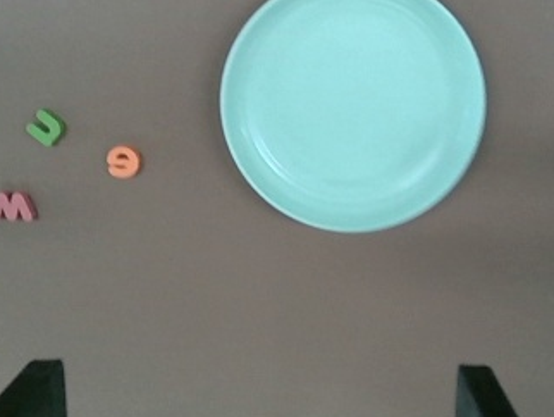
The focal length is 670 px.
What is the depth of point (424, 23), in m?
0.50
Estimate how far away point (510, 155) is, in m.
0.53
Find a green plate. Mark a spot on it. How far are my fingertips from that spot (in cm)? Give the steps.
Where the fingertips would meet: at (266, 379), depth ≈ 16.4 cm
Green plate: at (355, 100), depth ≈ 52.1 cm
Forward = object depth − fingertip depth = 52.1 − 16.4 = 35.7 cm
Right of the fingertips ≈ 4.6 cm
Down from the fingertips ≈ -8.8 cm
Straight-line distance = √(forward² + right² + down²) = √(35.7² + 4.6² + (-8.8)²) = 37.1 cm
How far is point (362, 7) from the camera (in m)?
0.50
